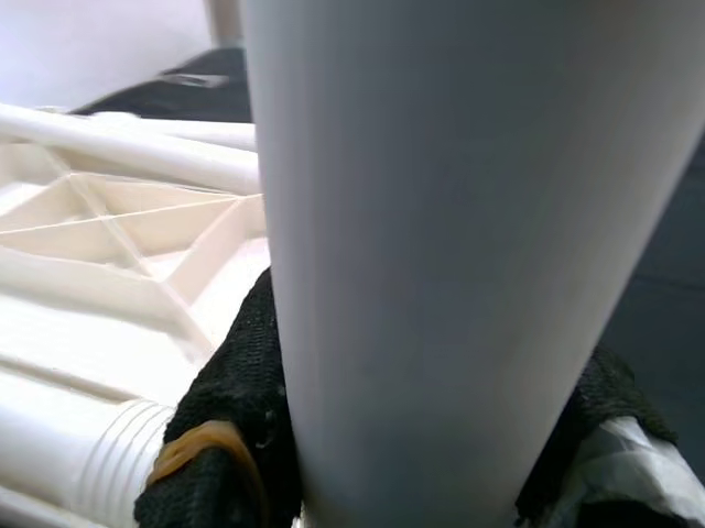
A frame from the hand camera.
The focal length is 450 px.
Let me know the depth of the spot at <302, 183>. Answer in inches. 1.9 inches.
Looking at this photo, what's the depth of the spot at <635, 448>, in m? 0.054 meters.
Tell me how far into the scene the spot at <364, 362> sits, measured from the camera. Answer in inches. 2.0 inches.
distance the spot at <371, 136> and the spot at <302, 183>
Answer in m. 0.010 meters.
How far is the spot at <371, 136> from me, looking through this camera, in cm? 4.2 centimeters.
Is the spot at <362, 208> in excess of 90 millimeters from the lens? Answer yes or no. No.
